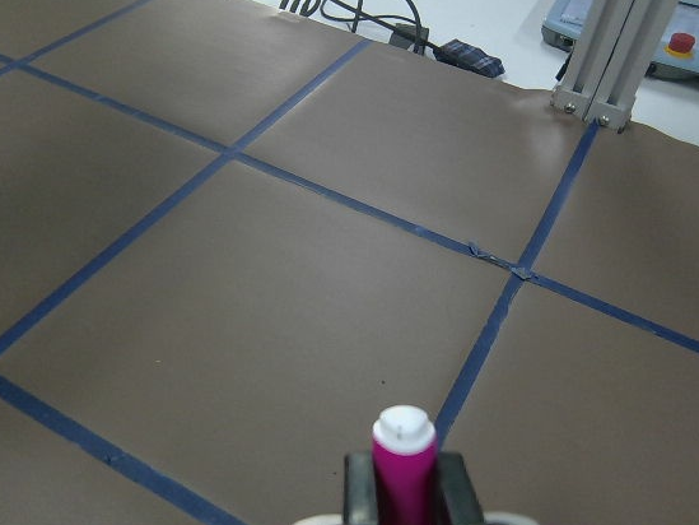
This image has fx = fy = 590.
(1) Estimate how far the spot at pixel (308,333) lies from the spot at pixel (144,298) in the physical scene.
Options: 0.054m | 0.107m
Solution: 0.107m
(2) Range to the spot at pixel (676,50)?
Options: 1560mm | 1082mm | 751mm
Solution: 751mm
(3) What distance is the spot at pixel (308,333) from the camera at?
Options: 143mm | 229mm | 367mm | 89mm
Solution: 367mm
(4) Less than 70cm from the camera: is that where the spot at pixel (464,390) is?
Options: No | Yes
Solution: Yes
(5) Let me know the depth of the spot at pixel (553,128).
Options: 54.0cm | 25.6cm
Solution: 54.0cm
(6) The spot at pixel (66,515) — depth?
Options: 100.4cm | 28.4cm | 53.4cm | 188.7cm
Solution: 28.4cm
